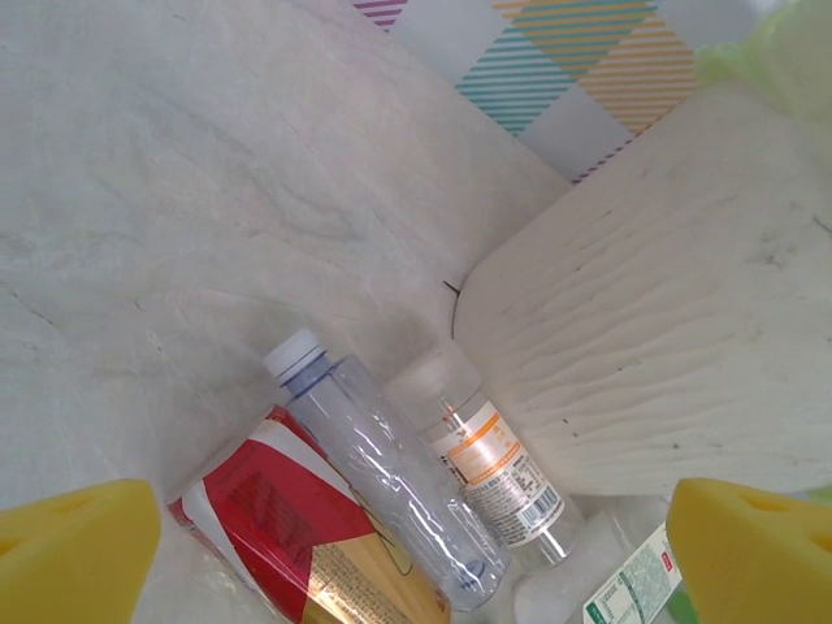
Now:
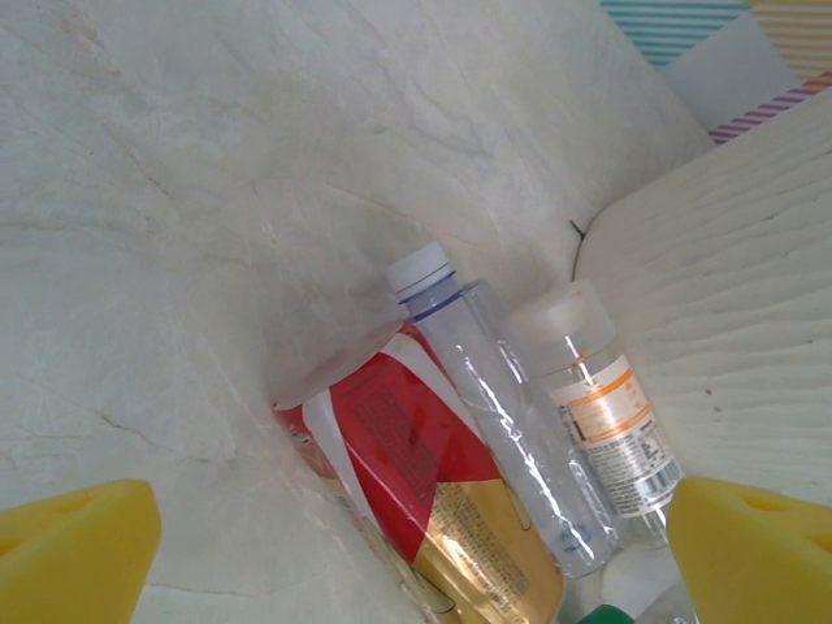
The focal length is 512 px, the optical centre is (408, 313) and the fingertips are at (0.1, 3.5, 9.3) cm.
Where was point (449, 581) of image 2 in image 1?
out of view
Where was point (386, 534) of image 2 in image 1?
[271, 601]
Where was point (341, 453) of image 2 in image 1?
[220, 534]
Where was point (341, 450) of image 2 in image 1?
[220, 532]
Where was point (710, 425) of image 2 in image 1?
[575, 449]
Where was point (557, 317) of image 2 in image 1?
[427, 377]
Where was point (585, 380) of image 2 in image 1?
[457, 430]
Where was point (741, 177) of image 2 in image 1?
[560, 235]
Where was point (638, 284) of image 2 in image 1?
[498, 334]
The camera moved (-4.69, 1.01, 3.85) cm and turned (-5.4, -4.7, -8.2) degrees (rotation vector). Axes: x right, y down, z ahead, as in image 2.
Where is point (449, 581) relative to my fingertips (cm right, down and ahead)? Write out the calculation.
Match in image 1: out of view, so can't triangulate
Estimated depth ≈ 19.5 cm
Right of the camera = (x − centre x) × depth / focal length = (449 − 408) × 19.5 / 512 = 1.6 cm
Down from the camera = (y − centre y) × depth / focal length = (581 − 313) × 19.5 / 512 = 10.2 cm
From the fingertips = (right, down, depth) − fingertips = (1.6, 10.2, 19.5) − (0.1, 3.5, 9.3) = (1.5, 6.7, 10.2) cm
Would the fingertips close on that exact spot? no
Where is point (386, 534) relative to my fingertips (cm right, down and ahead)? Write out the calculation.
Match in image 1: (271, 601)
Lens distortion: small
Corrected for the turn = (271, 601) rotated by (5.4, 4.7, 8.2) degrees = (286, 518)
Shift in x = 286 − 386 = -100 px
Pixels from centre = 286 − 408 = -122 px
Depth = (focal length × move right − pixels from centre × move ahead) / shift = (512 × (-4.69) − (-122) × 3.85) / (-100) = (-2401.28 − (-469.7)) / (-100) = -1931.58 / (-100) = 19.3 cm
Right of the camera = (x − centre x) × depth / focal length = (386 − 408) × 19.3 / 512 = -0.8 cm
Down from the camera = (y − centre y) × depth / focal length = (534 − 313) × 19.3 / 512 = 8.3 cm
From the fingertips = (right, down, depth) − fingertips = (-0.8, 8.3, 19.3) − (0.1, 3.5, 9.3) = (-0.9, 4.8, 10.0) cm
Would the fingertips close on that exact spot? no
